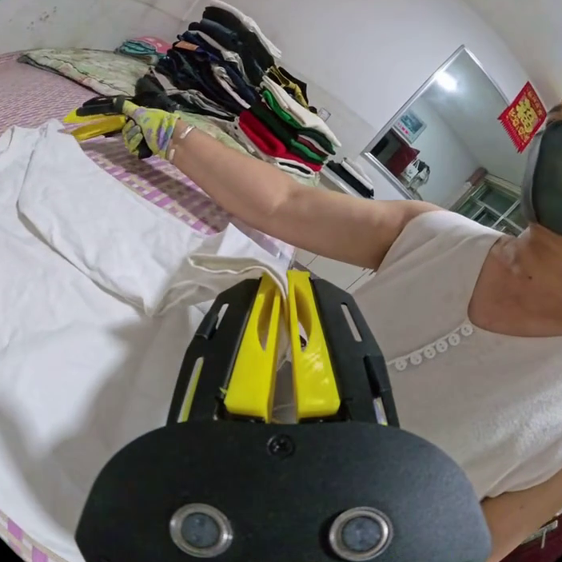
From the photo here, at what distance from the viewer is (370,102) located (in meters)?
1.638

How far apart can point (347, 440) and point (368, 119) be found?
8.147 ft

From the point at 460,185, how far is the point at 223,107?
433.5 cm

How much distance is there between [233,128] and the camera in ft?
2.726

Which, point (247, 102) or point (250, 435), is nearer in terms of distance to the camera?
point (250, 435)

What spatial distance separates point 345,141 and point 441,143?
243.9cm

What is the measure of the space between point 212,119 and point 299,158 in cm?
47.0

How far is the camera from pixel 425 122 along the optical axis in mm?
2617

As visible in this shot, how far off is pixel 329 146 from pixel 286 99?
0.324 m

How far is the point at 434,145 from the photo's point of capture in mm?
2818

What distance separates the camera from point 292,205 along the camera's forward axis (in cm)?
35.6

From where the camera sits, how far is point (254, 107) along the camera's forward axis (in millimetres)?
765

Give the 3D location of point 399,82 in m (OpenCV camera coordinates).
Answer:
(1.112, -1.894, 1.438)

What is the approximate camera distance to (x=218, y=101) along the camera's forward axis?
34.51 inches

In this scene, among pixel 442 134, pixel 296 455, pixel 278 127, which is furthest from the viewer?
pixel 442 134

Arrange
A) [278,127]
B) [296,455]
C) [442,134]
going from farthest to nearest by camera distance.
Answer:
[442,134] → [278,127] → [296,455]

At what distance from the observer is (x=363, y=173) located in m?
1.876

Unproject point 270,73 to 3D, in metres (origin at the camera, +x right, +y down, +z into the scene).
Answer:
(-0.084, -1.266, 1.024)

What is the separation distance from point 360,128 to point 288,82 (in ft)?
3.514

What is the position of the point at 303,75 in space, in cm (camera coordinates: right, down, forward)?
(18.5, -195.2, 158.9)

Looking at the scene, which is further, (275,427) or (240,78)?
(240,78)

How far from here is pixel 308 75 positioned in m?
1.582

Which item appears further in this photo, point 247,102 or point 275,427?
point 247,102
